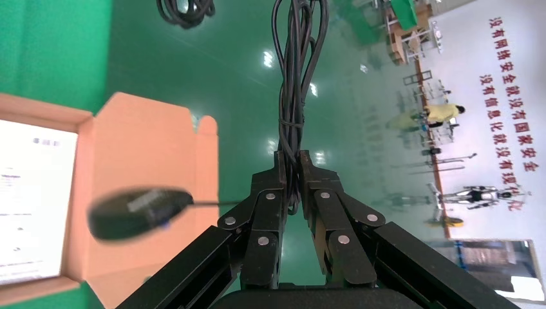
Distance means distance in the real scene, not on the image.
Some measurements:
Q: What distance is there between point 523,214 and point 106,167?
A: About 5.554 m.
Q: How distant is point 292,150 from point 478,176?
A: It's about 5.470 m.
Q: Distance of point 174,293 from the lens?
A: About 0.073 m.
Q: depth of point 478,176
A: Estimated at 4.506 m.
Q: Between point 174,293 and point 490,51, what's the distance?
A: Just about 5.728 m.
